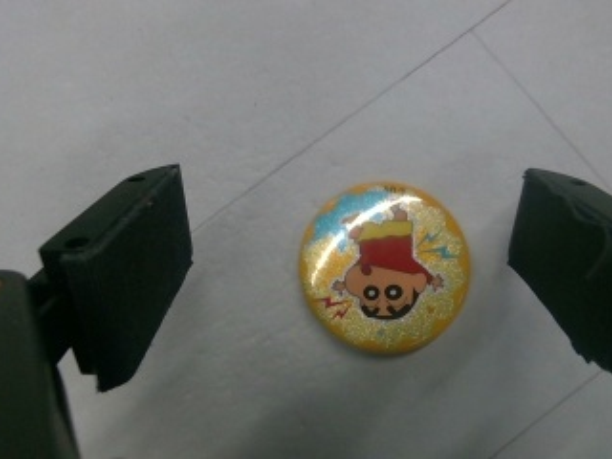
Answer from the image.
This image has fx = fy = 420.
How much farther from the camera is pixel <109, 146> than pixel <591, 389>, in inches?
0.8
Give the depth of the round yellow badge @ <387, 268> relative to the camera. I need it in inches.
4.1
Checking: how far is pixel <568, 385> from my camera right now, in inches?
4.0
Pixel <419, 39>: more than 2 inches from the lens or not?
Yes
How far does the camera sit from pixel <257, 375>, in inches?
4.3
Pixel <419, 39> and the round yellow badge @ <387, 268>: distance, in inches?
2.6
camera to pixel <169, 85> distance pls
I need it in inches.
4.8
